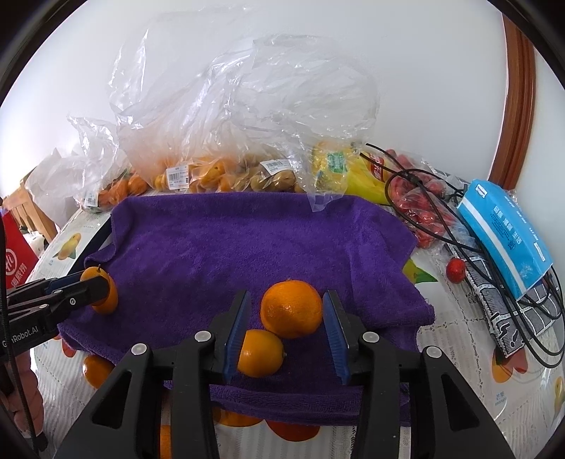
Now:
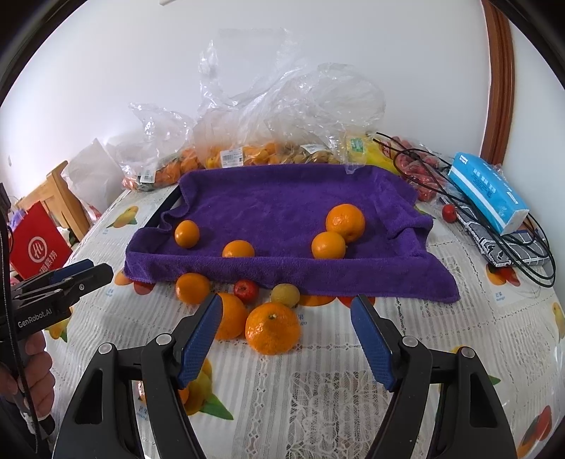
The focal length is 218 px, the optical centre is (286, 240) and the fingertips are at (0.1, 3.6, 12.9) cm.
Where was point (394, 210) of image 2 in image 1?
[376, 286]
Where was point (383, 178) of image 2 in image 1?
[367, 220]
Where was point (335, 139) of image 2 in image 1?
[296, 160]
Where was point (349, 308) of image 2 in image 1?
[280, 436]
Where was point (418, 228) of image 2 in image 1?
[408, 327]
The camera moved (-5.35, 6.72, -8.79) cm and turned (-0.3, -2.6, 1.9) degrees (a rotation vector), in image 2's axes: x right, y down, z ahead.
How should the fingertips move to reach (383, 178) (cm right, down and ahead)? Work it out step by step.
Same point in image 1: (367, 220)
Lens distortion: too large to triangulate
Estimated depth ≈ 28.7 cm
Right of the camera ≈ 14.2 cm
Down from the camera ≈ -9.1 cm
From the fingertips = (right, down, depth) - fingertips = (14.2, -9.1, 28.7) - (0.1, 3.6, 12.9) = (14.1, -12.7, 15.8) cm
If I closed now, would that point be between the fingertips? no
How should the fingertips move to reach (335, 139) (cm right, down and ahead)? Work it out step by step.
Same point in image 1: (296, 160)
Lens distortion: too large to triangulate
Estimated depth ≈ 28.1 cm
Right of the camera ≈ 6.9 cm
Down from the camera ≈ -14.4 cm
From the fingertips = (right, down, depth) - fingertips = (6.9, -14.4, 28.1) - (0.1, 3.6, 12.9) = (6.8, -18.0, 15.2) cm
If I closed now, would that point be between the fingertips? no
